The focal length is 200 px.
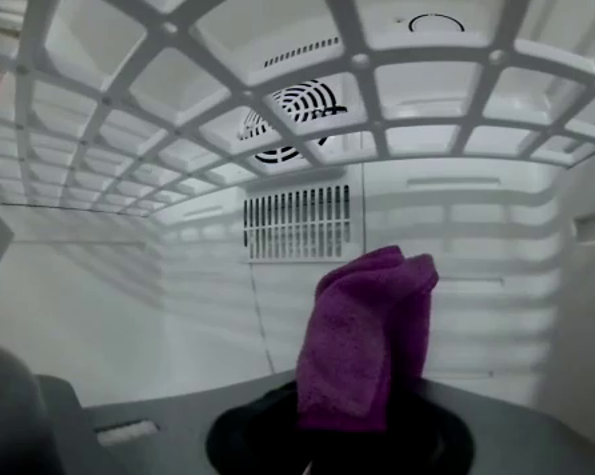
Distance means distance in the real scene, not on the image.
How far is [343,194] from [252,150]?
6.2 cm

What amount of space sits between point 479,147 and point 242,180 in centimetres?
13.5

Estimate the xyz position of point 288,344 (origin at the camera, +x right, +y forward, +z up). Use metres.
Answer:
(-0.009, 0.136, -0.078)

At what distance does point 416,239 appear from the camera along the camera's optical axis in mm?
101

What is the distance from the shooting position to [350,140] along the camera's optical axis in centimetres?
11.3

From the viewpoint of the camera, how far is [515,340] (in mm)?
62

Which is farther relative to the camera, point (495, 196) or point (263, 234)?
point (263, 234)

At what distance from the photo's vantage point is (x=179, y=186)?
0.465 feet

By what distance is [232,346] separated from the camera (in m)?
0.163

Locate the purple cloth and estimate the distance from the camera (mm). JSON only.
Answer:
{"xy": [364, 327], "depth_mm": 77}

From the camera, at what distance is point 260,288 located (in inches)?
6.00

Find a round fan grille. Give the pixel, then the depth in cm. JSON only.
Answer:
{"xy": [299, 106], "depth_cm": 12.5}

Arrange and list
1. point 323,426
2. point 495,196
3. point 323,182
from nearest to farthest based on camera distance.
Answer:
point 323,426 < point 495,196 < point 323,182

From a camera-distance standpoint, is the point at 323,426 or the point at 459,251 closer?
the point at 323,426

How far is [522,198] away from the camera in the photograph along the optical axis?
0.071 metres

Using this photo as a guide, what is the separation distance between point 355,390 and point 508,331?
97mm

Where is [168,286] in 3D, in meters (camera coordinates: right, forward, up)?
(-0.146, 0.213, -0.049)

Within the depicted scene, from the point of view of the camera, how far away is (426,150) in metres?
0.079

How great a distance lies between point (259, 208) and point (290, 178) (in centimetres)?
3.3

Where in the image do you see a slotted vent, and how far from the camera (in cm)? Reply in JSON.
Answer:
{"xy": [295, 223], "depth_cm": 14.2}
